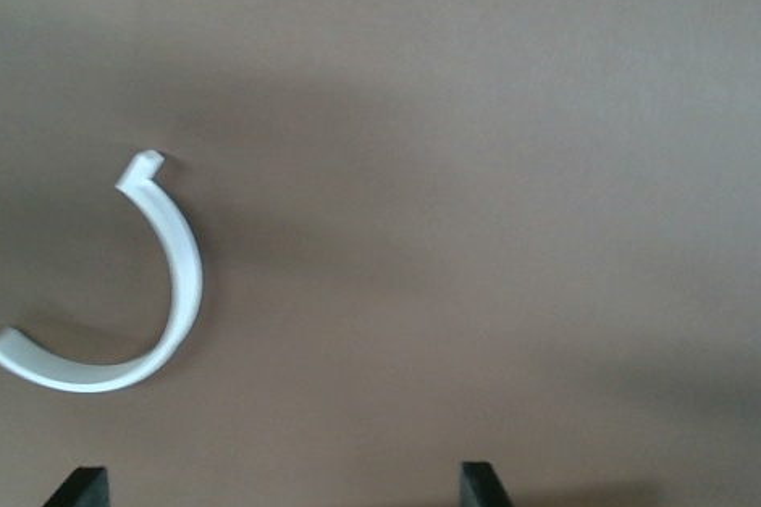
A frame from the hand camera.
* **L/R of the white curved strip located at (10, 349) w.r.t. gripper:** Left
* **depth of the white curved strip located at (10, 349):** 41.9 centimetres
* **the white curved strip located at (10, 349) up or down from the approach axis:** Down
